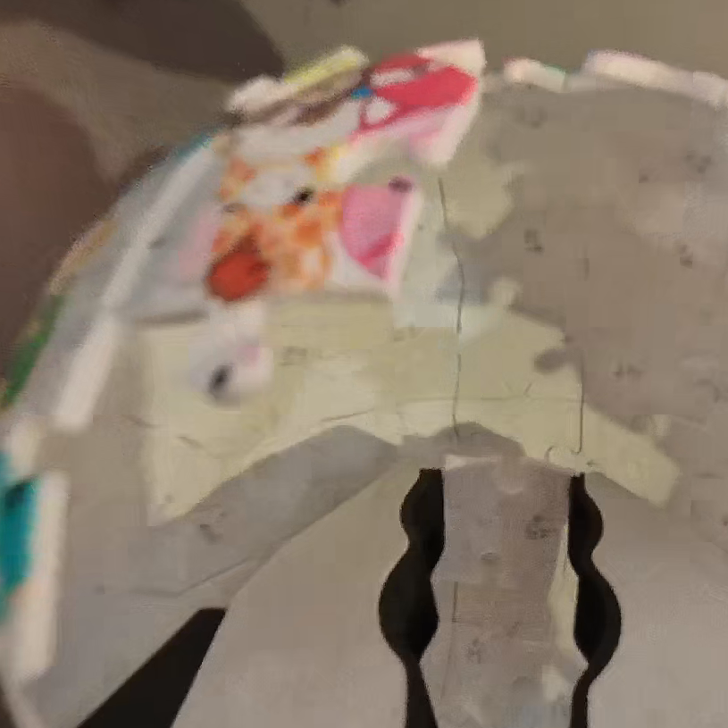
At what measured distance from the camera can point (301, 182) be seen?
58 mm

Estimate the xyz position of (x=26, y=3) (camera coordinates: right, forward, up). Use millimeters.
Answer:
(-55, 160, 59)

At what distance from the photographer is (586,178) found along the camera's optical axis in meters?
0.107

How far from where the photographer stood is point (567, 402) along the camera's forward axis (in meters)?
0.153

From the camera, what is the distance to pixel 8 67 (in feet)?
0.527

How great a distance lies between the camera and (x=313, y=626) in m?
0.088

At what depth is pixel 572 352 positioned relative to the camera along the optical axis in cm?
14.5

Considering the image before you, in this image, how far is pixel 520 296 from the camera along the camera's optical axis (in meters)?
0.139

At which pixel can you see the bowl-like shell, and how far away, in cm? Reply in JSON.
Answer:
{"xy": [718, 330], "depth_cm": 11.6}

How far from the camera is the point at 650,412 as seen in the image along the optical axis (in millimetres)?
141
